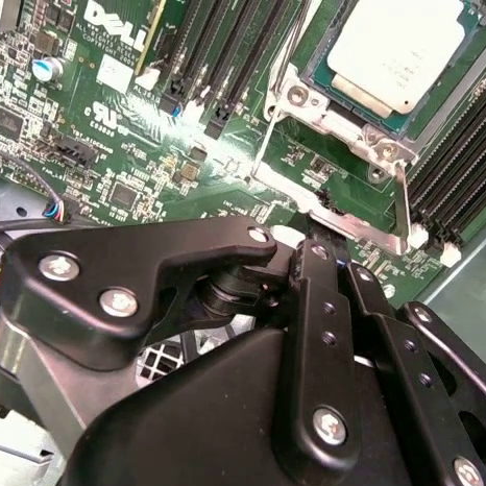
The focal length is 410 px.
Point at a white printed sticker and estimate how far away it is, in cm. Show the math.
Pixel: (115, 73)
Edges: (100, 67), (129, 81)
Size in the image = sqrt((129 - 100)^2 + (81 - 67)^2) = 32 px
Physical size: about 1.3 cm
Depth = focal length * physical size / size in the image = 410 * 1.3 / 32 = 16.7 cm
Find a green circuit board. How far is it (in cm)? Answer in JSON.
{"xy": [149, 176], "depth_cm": 19.9}
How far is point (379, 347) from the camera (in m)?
0.10
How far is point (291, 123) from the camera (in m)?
0.18
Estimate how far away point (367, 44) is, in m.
0.16
